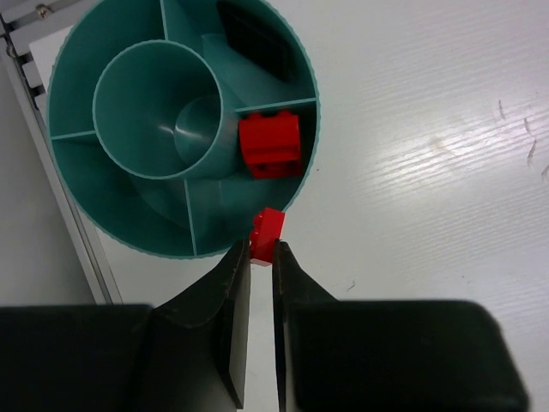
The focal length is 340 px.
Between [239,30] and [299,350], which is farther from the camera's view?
[239,30]

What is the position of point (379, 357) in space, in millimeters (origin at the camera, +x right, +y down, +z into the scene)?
(9, 14, 31)

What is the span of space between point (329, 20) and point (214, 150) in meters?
0.166

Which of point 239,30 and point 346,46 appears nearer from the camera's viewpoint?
point 239,30

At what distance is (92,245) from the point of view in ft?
0.999

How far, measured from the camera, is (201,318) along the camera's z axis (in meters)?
0.067

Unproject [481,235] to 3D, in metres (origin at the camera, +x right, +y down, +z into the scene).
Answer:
(0.157, 0.022, 0.256)

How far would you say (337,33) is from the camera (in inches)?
9.94

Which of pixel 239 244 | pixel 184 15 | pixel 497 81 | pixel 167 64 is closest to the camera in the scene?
pixel 239 244

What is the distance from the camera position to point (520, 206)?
252 millimetres

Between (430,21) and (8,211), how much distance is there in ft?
1.313

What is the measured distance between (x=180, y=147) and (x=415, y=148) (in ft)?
0.577

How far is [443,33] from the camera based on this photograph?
246mm

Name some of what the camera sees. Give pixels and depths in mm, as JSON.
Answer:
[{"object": "teal bowl", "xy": [103, 193], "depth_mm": 205}, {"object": "small red brick", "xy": [267, 232], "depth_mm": 142}]

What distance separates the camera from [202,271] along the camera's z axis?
27.9 cm

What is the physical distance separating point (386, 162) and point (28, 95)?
0.318 metres

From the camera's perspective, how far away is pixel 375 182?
260 millimetres

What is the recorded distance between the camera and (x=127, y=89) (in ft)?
0.555
